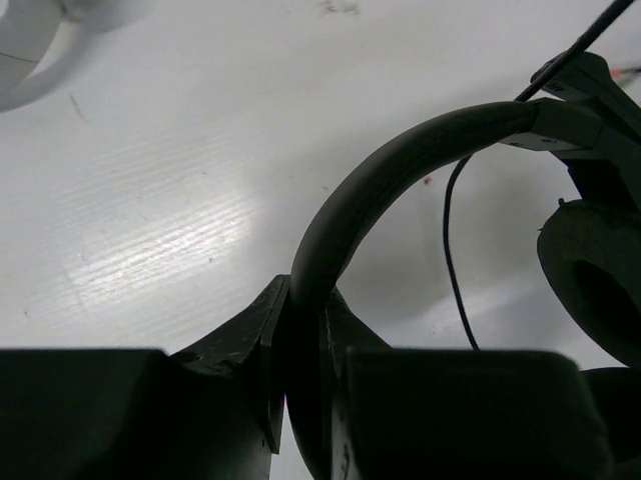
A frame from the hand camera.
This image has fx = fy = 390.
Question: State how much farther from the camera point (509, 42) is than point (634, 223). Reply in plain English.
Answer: Along the optical axis, point (509, 42) is offset behind point (634, 223) by 13.6 cm.

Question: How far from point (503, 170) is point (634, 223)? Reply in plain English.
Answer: The distance of point (634, 223) from point (503, 170) is about 15.3 cm.

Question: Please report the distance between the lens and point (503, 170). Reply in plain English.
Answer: Point (503, 170) appears at a camera distance of 27.1 cm.

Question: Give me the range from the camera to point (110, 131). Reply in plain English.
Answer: The estimated depth of point (110, 131) from the camera is 24.1 cm.

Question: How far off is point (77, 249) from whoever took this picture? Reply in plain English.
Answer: The picture puts point (77, 249) at a depth of 24.5 cm.

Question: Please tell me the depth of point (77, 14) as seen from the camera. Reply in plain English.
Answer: Measured from the camera, point (77, 14) is 23.3 cm away.

